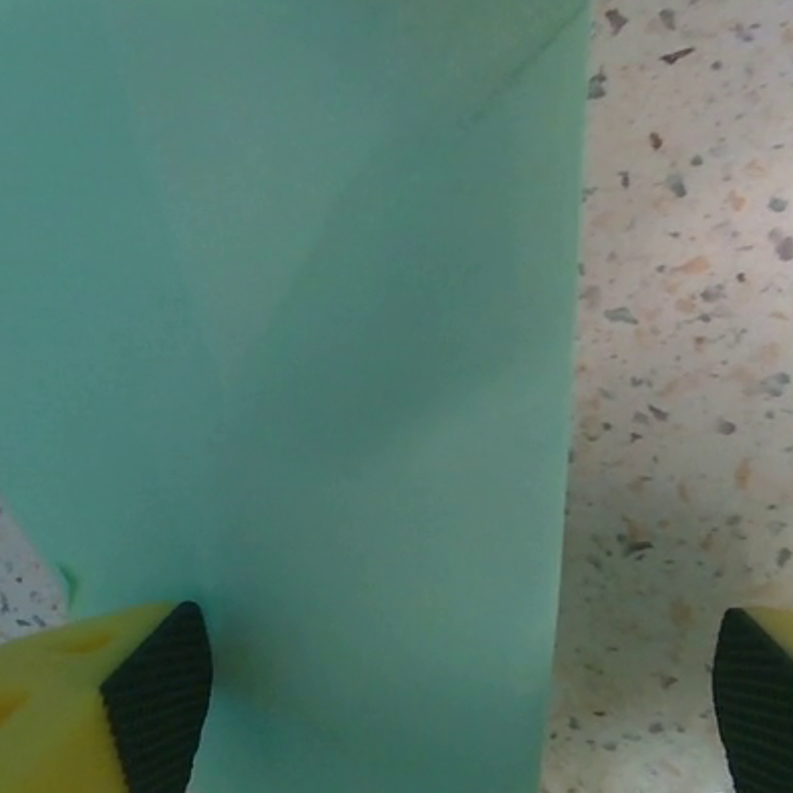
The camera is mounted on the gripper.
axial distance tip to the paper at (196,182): 54 millimeters
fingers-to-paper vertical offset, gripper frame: 41 millimeters up
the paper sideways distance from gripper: 42 millimeters left
